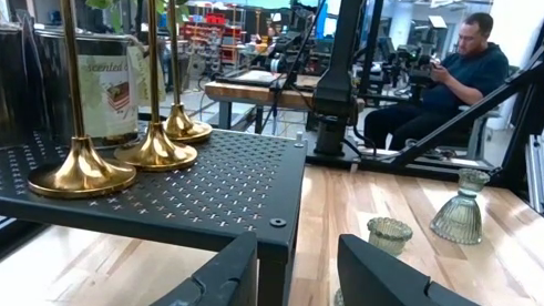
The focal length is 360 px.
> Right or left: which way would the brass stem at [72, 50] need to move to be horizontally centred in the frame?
right
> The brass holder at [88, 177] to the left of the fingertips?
yes
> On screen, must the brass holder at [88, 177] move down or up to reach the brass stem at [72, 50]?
up
